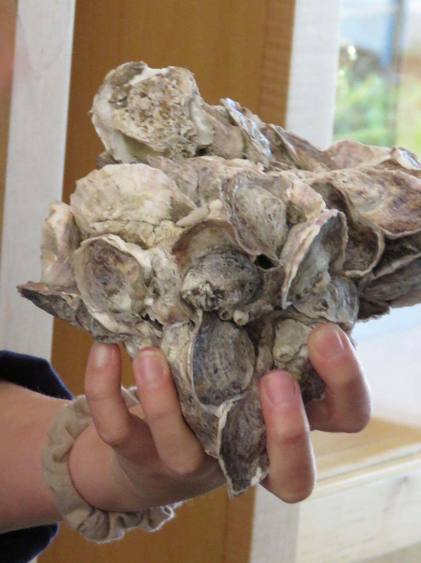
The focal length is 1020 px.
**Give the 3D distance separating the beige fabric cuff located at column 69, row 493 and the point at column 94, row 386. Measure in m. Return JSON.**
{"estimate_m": 0.12}

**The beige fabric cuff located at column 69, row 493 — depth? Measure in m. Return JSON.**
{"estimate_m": 0.56}

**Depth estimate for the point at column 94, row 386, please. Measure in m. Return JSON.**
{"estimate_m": 0.46}

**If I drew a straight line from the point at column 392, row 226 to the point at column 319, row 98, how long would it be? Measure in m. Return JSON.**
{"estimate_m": 0.26}

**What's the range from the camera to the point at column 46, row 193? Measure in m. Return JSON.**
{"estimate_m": 0.60}

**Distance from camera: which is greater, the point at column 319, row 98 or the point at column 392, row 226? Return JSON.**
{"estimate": "point at column 319, row 98"}

